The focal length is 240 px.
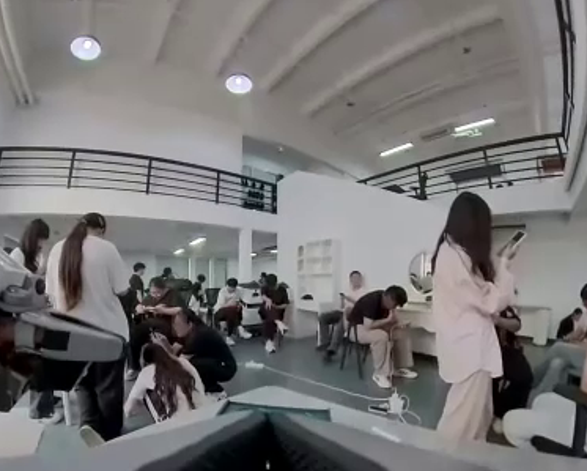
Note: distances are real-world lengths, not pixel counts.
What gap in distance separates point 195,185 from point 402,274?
186.94 inches

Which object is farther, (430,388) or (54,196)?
(54,196)

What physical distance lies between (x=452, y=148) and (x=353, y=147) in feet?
11.061

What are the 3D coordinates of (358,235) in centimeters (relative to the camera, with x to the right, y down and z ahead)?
(117.2, -2.1, 434.6)

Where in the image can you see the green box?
(302, 410)

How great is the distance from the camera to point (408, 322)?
2.482 meters

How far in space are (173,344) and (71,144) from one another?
5098mm

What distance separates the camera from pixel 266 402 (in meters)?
0.592

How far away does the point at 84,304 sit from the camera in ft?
3.350

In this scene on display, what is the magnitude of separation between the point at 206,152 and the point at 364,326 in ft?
17.709

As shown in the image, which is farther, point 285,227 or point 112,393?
point 285,227

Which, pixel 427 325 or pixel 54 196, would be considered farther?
pixel 54 196

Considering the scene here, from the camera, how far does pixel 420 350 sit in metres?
3.106

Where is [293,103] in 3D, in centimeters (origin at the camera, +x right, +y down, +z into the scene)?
(6.0, -417.1, 735.6)

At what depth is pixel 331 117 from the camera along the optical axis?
7.642 metres

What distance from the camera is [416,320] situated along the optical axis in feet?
9.393

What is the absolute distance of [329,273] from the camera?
458.0 centimetres

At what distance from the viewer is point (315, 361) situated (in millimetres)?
3088
